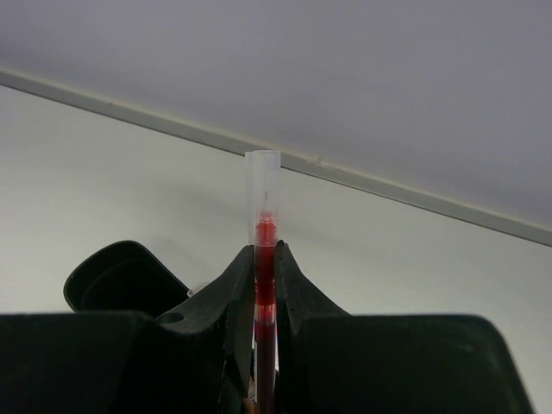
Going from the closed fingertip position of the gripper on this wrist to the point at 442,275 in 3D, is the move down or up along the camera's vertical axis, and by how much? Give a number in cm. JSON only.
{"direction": "down", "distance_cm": 4.6}

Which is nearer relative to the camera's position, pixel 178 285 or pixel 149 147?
pixel 178 285

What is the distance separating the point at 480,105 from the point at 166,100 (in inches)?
13.54

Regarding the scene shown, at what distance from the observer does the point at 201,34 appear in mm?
338

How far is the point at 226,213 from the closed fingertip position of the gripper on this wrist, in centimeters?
20.7

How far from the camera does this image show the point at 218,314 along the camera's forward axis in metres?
0.078

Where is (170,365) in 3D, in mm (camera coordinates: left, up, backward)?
(14, -20, -45)

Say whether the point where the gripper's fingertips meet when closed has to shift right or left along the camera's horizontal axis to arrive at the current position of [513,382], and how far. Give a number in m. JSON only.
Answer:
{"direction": "right", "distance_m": 0.027}

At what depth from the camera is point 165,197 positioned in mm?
352

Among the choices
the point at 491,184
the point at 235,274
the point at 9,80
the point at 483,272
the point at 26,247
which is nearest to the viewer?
the point at 235,274

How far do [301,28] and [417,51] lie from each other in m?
0.105

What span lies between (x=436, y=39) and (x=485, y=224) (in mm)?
218

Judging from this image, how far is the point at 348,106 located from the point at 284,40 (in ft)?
0.304

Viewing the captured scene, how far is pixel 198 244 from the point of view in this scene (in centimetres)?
32.5

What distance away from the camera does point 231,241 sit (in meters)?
0.331

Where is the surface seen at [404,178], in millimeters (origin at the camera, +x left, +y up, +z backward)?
(-153, 38, -410)

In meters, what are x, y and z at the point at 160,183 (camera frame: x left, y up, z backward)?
(0.124, 0.028, -0.363)

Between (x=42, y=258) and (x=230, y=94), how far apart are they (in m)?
0.247

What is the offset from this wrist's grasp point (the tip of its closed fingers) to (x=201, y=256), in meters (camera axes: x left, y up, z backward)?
(0.066, -0.025, -0.168)

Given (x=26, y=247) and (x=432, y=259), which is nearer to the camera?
(x=26, y=247)

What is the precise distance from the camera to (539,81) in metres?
0.288

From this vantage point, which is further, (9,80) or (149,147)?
(9,80)

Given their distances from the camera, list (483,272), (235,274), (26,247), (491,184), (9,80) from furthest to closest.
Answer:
(9,80) → (491,184) → (483,272) → (26,247) → (235,274)

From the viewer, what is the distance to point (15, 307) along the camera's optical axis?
0.883 feet

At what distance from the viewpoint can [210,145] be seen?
41.2 centimetres

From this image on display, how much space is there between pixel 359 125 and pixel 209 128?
18.6cm

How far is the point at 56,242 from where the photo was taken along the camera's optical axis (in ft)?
1.005
